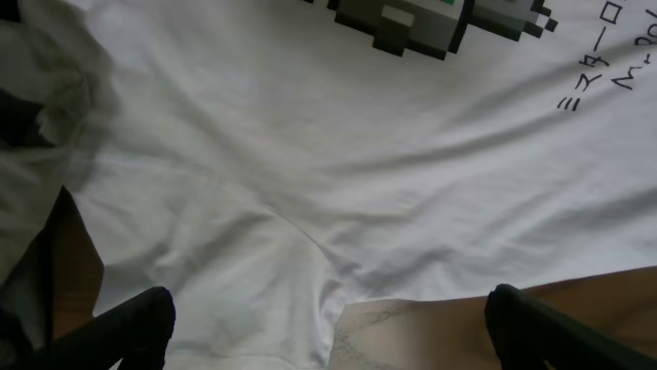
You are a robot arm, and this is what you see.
<question>Which way is the shirt @ x=308, y=154 from the fingertips, left or right, and how far (cm)? Leave out the unit. Use signs: + is right.</question>
<answer>-1.4</answer>
<question>Along the gripper's pointing direction, would the shirt @ x=308, y=154 lie beyond a 18 cm advance? Answer yes or no.</question>
<answer>no</answer>
